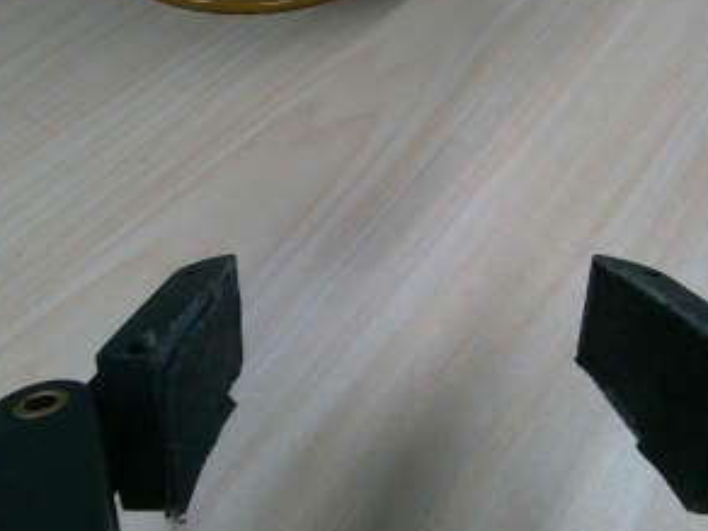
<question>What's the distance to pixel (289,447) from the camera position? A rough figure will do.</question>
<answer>Approximately 14 cm.</answer>
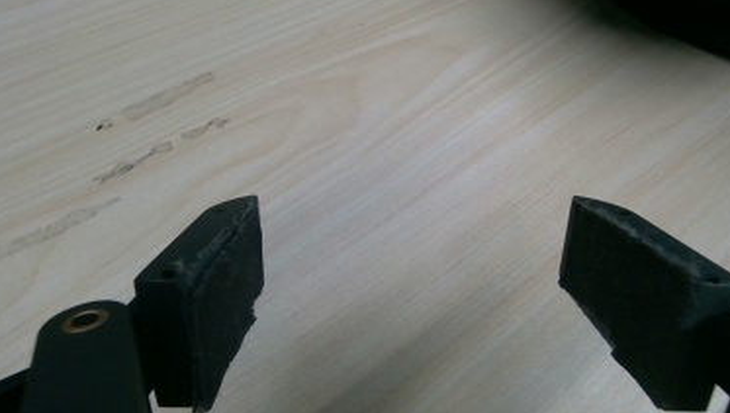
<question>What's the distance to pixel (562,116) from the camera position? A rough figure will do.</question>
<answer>Approximately 18 cm.</answer>
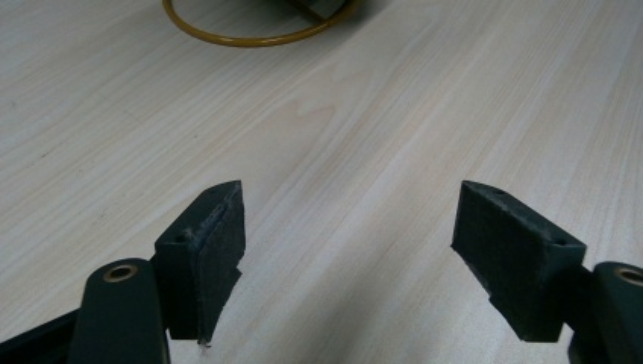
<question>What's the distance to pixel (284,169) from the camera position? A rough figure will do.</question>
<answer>Approximately 18 cm.</answer>
